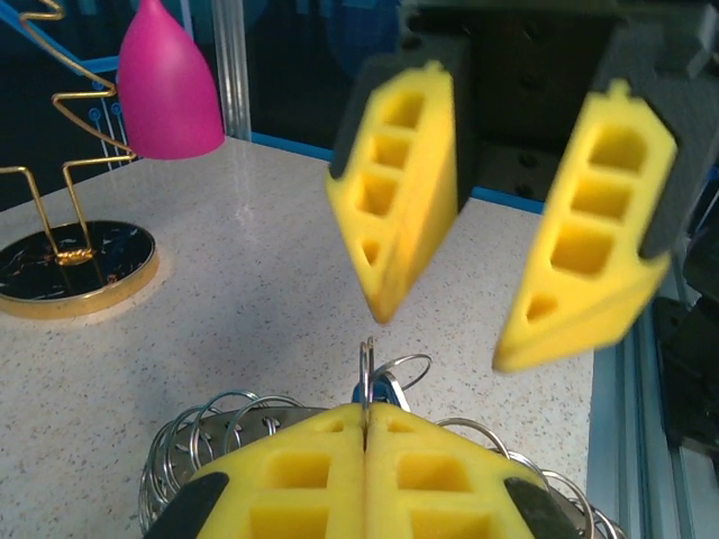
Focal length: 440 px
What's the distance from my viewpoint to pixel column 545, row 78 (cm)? 12.1 cm
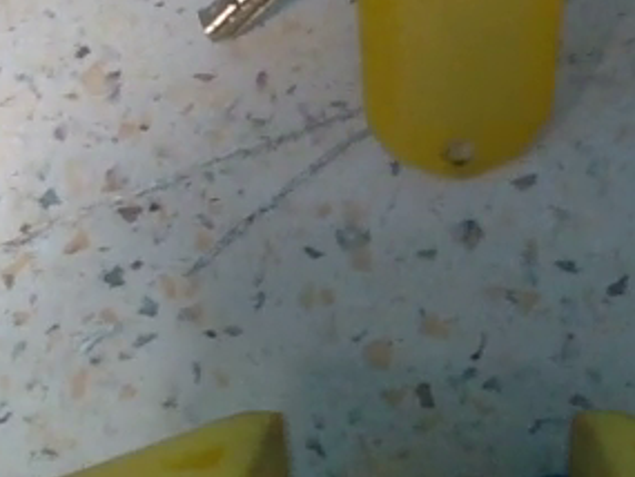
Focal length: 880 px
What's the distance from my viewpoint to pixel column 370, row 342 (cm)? 10.6 cm
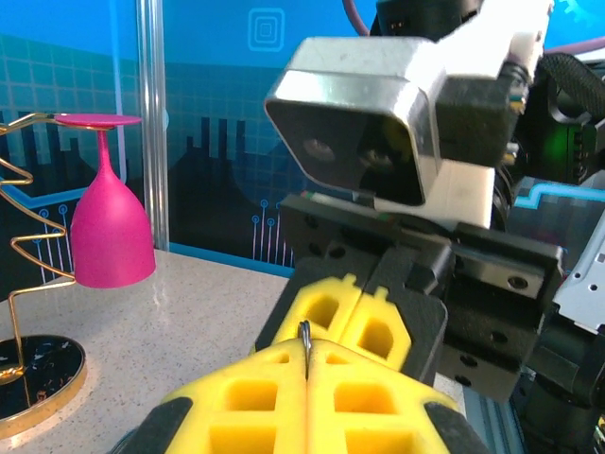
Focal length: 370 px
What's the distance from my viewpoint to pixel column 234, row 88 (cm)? 75.8 cm
